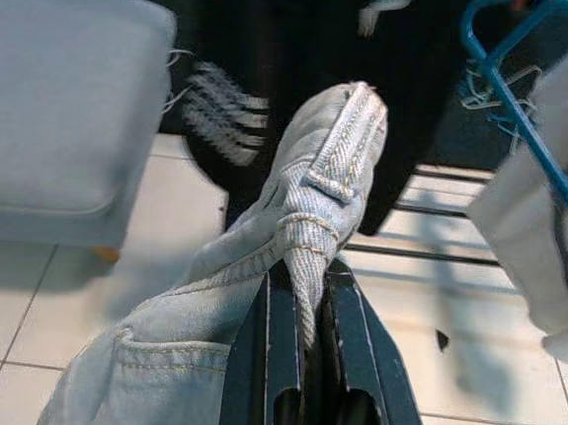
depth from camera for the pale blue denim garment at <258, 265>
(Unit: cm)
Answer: Approx. 11.3 cm.
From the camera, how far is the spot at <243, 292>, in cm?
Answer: Approx. 11.4 cm.
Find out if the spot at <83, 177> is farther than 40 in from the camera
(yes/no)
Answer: No.
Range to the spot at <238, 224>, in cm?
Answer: Approx. 14.2 cm.
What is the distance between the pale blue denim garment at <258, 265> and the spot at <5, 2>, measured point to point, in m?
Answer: Approx. 0.954 m.
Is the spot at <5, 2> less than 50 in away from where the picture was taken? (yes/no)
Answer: Yes.
